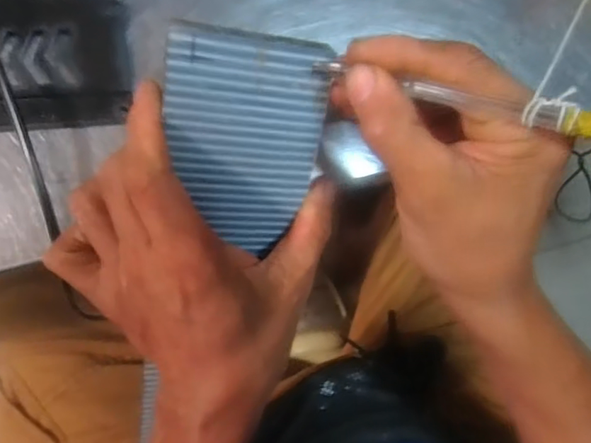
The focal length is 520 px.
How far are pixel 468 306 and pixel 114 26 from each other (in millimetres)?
220

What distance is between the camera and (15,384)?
46.4 centimetres

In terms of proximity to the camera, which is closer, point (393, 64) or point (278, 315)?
point (393, 64)

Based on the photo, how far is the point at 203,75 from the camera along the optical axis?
216 mm

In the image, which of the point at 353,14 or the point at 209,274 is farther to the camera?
the point at 353,14

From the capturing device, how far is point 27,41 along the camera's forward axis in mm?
264

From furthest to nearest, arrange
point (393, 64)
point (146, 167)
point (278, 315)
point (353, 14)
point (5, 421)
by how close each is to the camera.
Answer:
point (5, 421) > point (353, 14) > point (278, 315) > point (146, 167) > point (393, 64)

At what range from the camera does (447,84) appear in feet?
0.640

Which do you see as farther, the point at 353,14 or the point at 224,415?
the point at 353,14

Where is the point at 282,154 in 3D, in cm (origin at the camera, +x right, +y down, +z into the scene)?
(-0.6, -3.2, 24.6)

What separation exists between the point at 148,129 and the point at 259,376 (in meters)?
0.122

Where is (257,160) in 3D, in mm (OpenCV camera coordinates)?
(-17, -28, 245)

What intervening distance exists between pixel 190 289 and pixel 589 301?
115.4 centimetres

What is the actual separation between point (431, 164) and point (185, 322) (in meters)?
0.125

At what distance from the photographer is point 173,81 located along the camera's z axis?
0.214 m

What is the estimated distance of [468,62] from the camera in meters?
0.190

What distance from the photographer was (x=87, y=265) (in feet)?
0.826

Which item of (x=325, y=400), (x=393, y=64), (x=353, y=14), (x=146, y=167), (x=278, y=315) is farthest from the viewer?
(x=325, y=400)

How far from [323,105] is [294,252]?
0.073 metres

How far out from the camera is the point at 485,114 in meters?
0.193

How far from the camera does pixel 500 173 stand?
0.194m

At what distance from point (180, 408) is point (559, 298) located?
1.135 meters

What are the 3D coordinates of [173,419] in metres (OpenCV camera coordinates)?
(-0.060, 0.098, 0.260)
